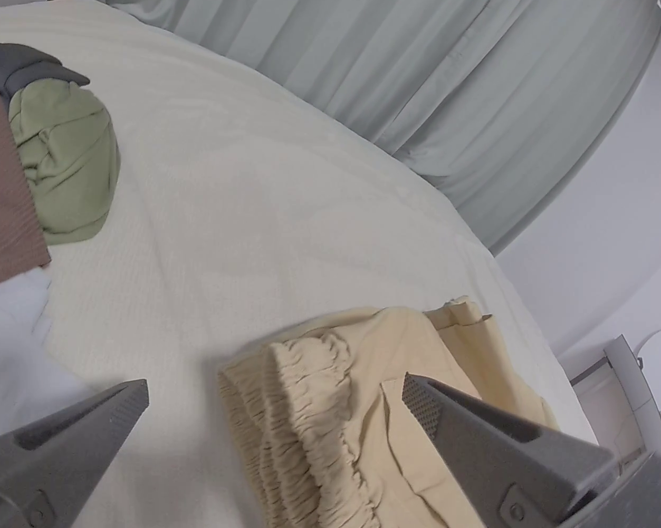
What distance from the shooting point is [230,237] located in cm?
20.1

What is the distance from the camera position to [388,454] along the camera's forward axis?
0.437ft

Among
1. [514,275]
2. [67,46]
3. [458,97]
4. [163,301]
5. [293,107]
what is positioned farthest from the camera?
[514,275]

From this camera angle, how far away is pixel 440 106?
120.0 cm

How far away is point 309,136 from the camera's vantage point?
56.2 centimetres

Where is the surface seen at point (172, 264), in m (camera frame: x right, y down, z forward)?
(-0.098, 0.001, 0.153)

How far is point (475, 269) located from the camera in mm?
690

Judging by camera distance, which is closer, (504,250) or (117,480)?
(117,480)

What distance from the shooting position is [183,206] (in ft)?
0.621

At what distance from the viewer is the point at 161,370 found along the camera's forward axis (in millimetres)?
113

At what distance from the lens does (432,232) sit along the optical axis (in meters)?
0.644

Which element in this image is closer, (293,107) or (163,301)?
(163,301)

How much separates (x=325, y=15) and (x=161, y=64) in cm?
74.5

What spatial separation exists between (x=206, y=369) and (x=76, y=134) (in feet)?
0.553

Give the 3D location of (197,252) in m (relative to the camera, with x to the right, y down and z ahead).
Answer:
(-0.090, -0.008, 0.172)

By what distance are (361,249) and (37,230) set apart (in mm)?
301

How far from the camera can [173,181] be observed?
19.9cm

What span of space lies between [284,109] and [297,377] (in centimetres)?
68.6

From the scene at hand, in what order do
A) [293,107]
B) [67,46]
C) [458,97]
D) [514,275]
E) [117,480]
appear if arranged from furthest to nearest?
[514,275] → [458,97] → [293,107] → [67,46] → [117,480]

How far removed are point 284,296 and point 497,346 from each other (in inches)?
8.95

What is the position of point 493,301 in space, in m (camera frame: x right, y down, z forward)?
(0.376, 0.088, 0.601)

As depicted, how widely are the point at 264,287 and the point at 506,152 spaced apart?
5.681ft

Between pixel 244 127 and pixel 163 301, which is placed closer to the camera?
pixel 163 301
